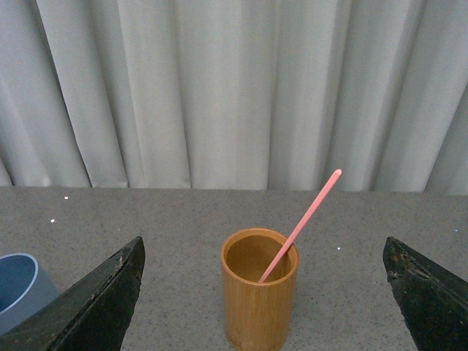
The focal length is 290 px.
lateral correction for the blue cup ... left
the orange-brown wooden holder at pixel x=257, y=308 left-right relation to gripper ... right
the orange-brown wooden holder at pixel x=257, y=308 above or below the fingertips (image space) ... below
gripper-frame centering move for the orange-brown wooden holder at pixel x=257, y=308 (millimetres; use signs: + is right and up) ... (15, -191)
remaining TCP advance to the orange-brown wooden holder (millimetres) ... 113
